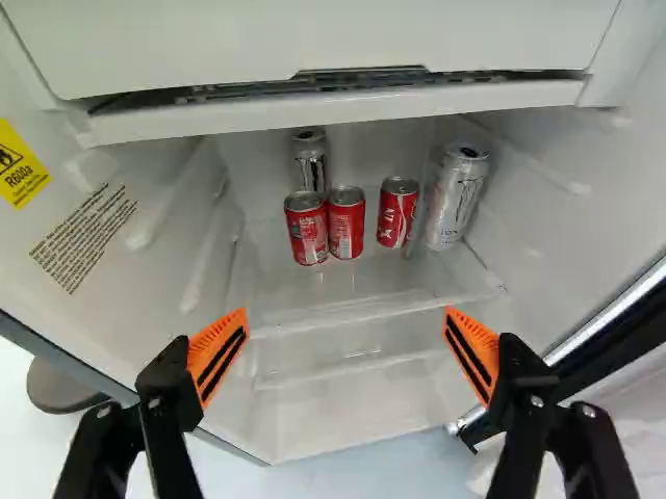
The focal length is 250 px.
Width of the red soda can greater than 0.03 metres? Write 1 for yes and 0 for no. 1
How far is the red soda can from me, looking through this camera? 0.368 metres.
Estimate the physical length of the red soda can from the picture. 0.111 metres.
